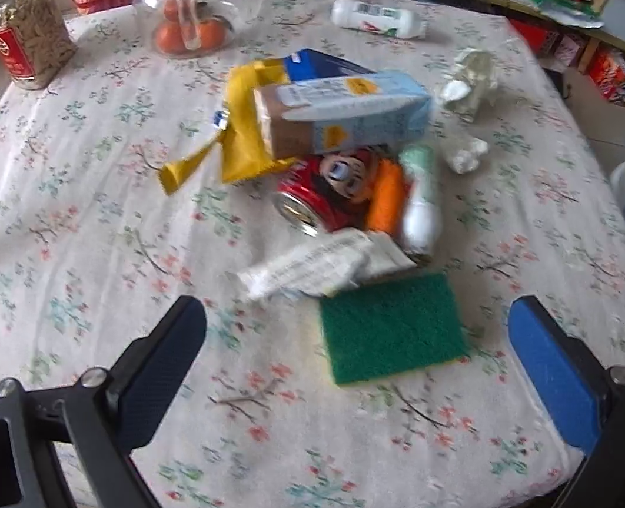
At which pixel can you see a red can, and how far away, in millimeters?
(323, 196), 235 millimeters

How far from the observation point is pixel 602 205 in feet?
0.954

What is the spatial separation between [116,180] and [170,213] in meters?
0.068

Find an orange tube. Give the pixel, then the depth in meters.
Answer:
(385, 199), 0.240 meters

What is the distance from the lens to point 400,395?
22.4 centimetres

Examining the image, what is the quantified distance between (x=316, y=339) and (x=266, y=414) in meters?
0.061

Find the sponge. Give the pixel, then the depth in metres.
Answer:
(391, 328), 0.213 metres

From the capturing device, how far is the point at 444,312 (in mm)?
218

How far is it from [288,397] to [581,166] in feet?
1.220

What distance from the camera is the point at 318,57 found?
289 mm

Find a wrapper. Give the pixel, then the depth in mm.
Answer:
[310, 266], 207 mm

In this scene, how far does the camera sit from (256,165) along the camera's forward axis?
0.838 ft

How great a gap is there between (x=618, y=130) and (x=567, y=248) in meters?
0.980

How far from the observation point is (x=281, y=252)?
0.862 ft

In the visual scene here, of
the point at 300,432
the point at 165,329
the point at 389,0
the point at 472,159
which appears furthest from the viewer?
the point at 389,0

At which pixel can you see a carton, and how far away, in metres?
(346, 112), 0.220 metres

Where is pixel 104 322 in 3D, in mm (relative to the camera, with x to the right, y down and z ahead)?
(-152, 55, 230)

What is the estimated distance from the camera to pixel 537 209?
0.937 ft

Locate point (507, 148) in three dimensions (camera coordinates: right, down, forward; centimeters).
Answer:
(19.5, -10.2, 31.5)

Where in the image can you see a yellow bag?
[242, 129]

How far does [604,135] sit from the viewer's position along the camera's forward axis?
2.555ft

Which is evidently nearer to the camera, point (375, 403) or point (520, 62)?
point (375, 403)

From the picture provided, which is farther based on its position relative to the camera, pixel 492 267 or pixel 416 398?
pixel 492 267
